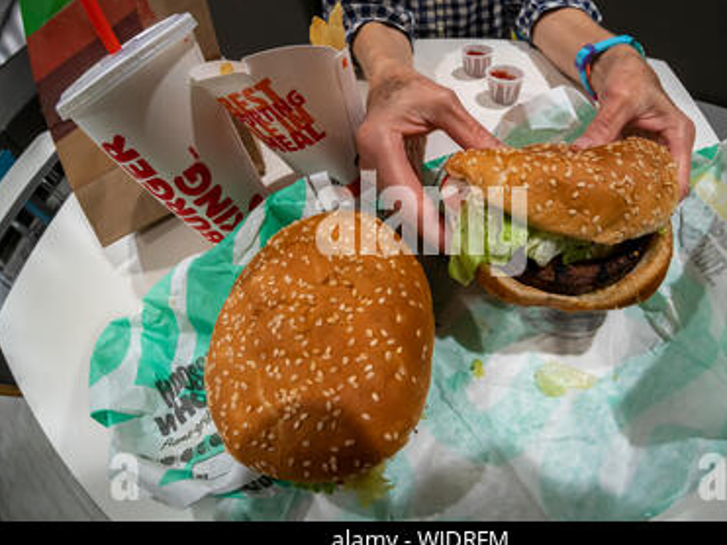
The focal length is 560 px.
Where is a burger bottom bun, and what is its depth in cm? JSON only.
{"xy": [600, 297], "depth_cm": 33.6}
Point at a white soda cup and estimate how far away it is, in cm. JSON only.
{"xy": [167, 128], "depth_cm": 29.6}
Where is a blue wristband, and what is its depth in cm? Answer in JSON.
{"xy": [596, 51], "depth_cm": 45.3}
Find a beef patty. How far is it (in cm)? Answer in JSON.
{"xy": [584, 271], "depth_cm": 34.6}
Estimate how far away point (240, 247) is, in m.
0.374
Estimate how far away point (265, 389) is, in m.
0.288
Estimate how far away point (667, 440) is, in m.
0.329
